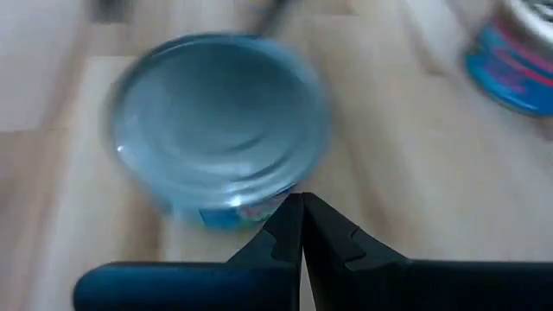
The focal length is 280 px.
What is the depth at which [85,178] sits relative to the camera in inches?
4.89

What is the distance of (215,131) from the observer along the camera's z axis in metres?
0.13

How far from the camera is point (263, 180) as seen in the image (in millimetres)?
122

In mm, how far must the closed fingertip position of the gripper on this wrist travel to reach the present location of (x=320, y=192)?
29

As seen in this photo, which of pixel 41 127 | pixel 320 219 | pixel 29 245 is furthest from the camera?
pixel 41 127

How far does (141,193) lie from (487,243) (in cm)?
16.5

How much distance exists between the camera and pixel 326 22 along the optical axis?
206mm

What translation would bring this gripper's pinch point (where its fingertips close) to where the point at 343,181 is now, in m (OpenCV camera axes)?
(0.023, -0.007, 0.031)

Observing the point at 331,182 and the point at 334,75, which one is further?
the point at 334,75

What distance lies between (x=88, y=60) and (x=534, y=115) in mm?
276

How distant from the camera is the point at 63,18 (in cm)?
17.2

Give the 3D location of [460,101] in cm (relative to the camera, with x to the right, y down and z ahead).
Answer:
(12.0, -3.7, 18.2)

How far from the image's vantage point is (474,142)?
16.6 centimetres

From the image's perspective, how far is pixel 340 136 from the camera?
0.15 metres

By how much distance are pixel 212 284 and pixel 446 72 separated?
0.22 m

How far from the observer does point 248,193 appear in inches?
4.60

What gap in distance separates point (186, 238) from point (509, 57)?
0.671 feet

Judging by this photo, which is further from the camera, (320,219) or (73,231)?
(73,231)

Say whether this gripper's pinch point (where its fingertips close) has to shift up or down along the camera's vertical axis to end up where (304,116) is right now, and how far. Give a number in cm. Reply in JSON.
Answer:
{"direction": "up", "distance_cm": 3.9}

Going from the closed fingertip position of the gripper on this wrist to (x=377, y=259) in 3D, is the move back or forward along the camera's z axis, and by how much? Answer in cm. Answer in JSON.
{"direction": "back", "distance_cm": 5.1}

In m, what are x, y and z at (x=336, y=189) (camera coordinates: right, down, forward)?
(0.029, 0.015, 0.138)

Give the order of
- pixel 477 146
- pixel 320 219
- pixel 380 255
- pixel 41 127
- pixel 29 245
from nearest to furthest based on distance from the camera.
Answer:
1. pixel 380 255
2. pixel 320 219
3. pixel 29 245
4. pixel 41 127
5. pixel 477 146

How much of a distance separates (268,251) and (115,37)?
0.17 meters

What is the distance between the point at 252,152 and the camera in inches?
4.99

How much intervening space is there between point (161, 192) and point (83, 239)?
36 millimetres

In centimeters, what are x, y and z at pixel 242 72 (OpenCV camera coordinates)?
(-1.7, -4.1, 13.5)

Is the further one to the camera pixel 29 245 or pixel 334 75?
pixel 334 75
